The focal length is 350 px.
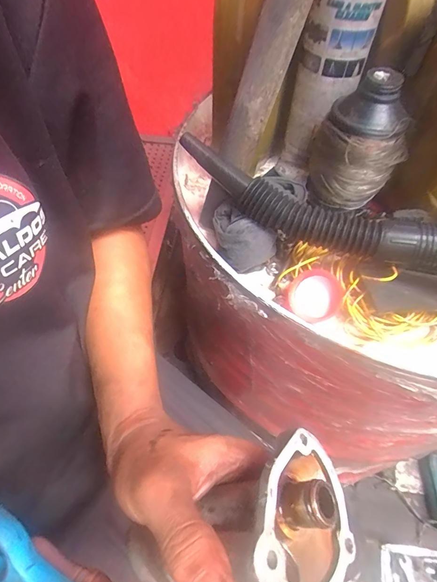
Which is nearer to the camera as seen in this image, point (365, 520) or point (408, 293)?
point (408, 293)

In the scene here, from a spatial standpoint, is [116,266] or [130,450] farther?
[116,266]

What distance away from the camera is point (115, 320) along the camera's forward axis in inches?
11.15

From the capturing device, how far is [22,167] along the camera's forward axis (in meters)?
0.186

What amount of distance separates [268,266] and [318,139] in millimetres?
133

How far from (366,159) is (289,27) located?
0.133m

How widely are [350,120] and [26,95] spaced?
0.858 feet

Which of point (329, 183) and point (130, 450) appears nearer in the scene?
point (130, 450)

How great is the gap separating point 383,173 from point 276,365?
0.742 ft

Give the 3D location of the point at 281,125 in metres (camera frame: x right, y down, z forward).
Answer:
(0.075, -0.198, 0.416)

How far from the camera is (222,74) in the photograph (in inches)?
12.63

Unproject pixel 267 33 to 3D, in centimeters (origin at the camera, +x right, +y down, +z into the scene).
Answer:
(3.5, -18.1, 24.6)

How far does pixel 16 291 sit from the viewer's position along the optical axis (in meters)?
0.210

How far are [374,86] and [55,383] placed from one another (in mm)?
366

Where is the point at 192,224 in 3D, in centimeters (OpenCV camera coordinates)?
(-2.7, -6.9, 36.3)

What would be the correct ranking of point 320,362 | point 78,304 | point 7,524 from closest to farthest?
point 7,524 < point 78,304 < point 320,362

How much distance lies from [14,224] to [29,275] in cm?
3.3

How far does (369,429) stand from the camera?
0.416m

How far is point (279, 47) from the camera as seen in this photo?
0.253m

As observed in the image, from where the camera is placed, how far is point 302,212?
296 millimetres

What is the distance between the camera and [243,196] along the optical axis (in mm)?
309

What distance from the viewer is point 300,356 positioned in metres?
0.343

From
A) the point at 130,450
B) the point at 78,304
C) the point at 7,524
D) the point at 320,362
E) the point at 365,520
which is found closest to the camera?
the point at 7,524
